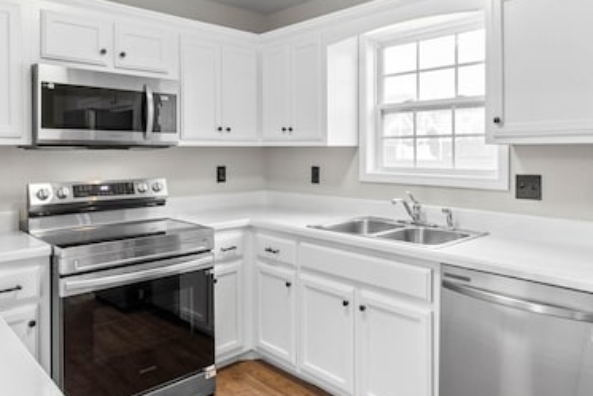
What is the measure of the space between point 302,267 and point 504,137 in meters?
1.25

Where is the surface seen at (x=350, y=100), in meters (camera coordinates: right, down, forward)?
(0.36, -0.64, 3.22)

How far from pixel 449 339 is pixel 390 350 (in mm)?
343

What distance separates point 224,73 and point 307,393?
6.67 ft

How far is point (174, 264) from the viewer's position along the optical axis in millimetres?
2656

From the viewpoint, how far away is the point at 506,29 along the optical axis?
212cm

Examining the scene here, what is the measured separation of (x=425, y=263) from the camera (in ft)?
7.14

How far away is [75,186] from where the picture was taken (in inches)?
113

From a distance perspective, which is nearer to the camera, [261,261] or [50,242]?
[50,242]

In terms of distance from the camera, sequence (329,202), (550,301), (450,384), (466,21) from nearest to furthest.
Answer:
(550,301)
(450,384)
(466,21)
(329,202)

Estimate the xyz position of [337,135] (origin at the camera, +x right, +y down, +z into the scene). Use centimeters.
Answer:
(27, -40, 317)

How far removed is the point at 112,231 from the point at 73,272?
1.37 ft

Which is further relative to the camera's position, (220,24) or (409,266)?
(220,24)

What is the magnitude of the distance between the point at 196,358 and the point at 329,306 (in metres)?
0.76

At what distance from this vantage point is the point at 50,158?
2986 millimetres

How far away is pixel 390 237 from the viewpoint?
2765 mm

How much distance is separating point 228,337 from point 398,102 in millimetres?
1753

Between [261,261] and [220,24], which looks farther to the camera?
[220,24]

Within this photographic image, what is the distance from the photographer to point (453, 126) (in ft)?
9.37

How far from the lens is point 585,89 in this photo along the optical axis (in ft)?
6.21

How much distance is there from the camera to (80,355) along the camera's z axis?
7.89 feet

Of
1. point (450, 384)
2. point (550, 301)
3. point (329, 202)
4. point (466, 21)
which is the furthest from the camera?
point (329, 202)

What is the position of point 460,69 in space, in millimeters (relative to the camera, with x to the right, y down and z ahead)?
(947, -744, 2790)
